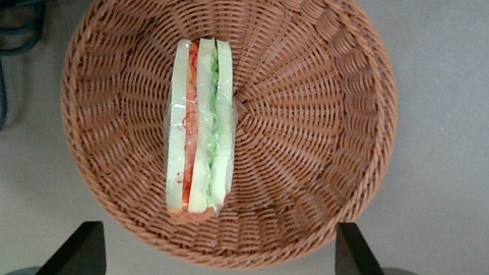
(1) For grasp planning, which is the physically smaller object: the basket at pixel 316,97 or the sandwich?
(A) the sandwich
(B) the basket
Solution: (A) the sandwich
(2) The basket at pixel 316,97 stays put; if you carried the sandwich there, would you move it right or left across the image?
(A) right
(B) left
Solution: (A) right
